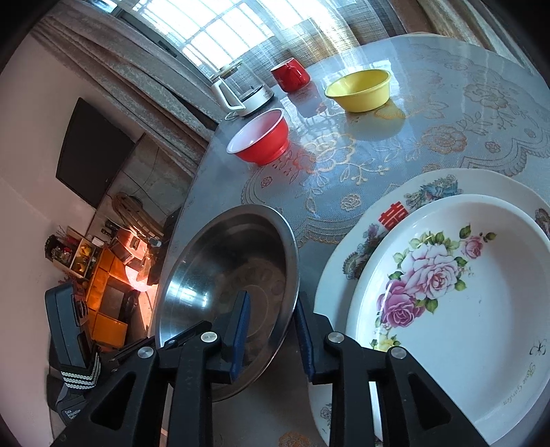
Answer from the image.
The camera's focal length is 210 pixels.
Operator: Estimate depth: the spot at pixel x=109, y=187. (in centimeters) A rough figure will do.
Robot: Around 134 cm.
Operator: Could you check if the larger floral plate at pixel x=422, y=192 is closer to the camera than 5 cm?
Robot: No.
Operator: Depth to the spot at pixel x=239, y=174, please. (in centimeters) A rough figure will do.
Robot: Around 36 cm.
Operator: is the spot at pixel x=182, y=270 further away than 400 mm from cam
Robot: No.
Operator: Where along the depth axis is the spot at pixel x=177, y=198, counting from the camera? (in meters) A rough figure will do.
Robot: Around 1.49 m.
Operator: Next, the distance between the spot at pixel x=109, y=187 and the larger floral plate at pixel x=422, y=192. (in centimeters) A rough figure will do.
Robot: Around 195 cm.
